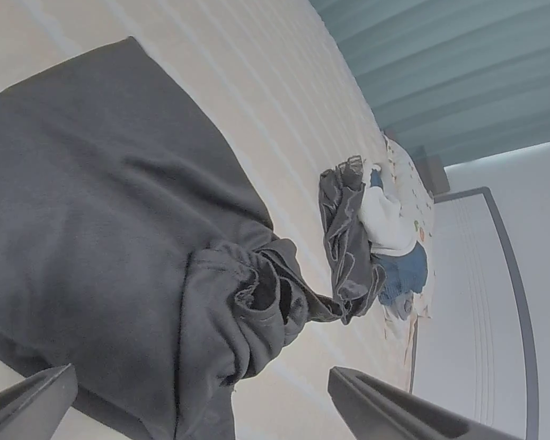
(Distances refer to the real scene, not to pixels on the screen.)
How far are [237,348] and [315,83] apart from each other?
1.944 feet

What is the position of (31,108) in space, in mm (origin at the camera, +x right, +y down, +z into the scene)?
(-134, -69, 111)

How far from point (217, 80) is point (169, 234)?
0.204 metres

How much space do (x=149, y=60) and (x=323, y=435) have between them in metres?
0.502

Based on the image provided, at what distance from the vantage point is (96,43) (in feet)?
0.545

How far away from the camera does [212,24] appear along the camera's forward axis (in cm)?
31.5

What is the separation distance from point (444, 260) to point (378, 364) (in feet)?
2.475

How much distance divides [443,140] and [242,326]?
187.7 cm

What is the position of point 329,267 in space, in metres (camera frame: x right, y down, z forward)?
(0.086, 0.072, 0.430)

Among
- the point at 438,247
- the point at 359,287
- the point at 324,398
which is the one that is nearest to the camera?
the point at 324,398

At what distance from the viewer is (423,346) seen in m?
0.933

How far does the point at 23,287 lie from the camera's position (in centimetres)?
9.1

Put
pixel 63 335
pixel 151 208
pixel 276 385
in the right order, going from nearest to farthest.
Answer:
pixel 63 335, pixel 151 208, pixel 276 385

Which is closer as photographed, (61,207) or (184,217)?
(61,207)

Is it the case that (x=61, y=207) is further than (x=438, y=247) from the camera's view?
No

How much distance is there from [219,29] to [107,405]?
41.9 centimetres

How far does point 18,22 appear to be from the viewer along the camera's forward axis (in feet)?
0.371

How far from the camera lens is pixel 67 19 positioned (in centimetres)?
14.6

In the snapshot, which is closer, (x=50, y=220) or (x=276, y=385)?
(x=50, y=220)

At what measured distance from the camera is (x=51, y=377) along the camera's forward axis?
0.192 feet

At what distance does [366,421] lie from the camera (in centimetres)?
7.1

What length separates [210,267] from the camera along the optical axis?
18.4cm

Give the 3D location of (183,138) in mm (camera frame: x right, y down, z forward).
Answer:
(-70, -66, 206)
